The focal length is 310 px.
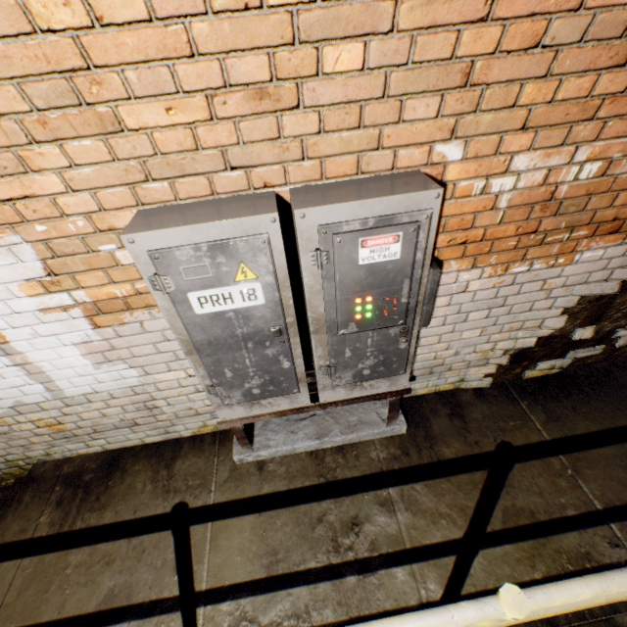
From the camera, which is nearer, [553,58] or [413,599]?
[553,58]

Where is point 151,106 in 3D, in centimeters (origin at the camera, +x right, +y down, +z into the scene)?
(-55, -70, 106)

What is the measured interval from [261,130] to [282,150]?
108mm

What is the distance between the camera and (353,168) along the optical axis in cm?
134

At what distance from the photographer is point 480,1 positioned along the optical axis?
965 millimetres

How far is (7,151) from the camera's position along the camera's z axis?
1097 mm

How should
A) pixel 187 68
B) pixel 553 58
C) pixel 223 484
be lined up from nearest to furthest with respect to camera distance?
pixel 187 68 → pixel 553 58 → pixel 223 484

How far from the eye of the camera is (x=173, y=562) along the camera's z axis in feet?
6.51

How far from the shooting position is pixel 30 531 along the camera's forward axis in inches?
86.3

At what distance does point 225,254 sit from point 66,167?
656 millimetres

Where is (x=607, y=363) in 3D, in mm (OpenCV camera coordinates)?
(2617, 449, 2787)

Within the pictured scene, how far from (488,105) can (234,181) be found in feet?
3.46

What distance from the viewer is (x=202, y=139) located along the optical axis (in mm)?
1166

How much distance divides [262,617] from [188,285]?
1891 millimetres

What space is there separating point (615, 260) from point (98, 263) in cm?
299

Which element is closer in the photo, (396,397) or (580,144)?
(580,144)

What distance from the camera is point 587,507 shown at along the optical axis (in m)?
2.00

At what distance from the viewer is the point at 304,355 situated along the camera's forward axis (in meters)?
2.17

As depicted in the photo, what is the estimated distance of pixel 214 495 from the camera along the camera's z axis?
7.42ft

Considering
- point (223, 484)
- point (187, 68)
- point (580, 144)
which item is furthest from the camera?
point (223, 484)

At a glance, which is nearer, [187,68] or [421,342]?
[187,68]

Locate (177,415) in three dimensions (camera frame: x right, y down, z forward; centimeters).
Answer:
(-105, 79, 243)

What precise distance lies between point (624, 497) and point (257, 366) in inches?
98.8
